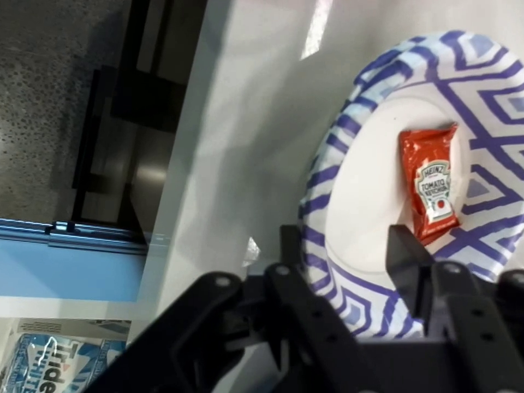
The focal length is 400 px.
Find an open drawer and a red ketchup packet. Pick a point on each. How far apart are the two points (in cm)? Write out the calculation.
Open drawer: pixel (31, 264), depth ≈ 25.7 cm
Red ketchup packet: pixel (429, 186), depth ≈ 21.2 cm
Difference across the image ≈ 24.2 cm
Depth difference = 25.7 - 21.2 = 4.5 cm
Distance = sqrt(difference across the image^2 + depth difference^2) = sqrt(24.2^2 + 4.5^2) = 24.6 cm
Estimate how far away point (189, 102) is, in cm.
19.0
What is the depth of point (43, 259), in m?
0.267
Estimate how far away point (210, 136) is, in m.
0.175
